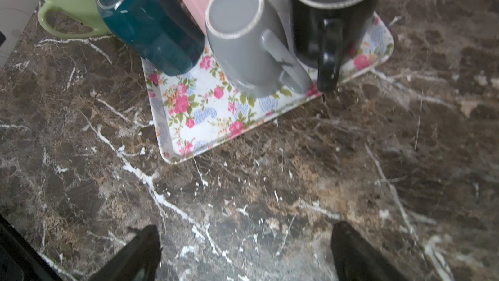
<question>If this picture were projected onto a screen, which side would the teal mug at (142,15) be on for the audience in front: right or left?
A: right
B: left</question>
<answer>B: left</answer>
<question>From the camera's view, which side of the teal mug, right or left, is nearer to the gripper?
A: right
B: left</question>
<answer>A: right</answer>
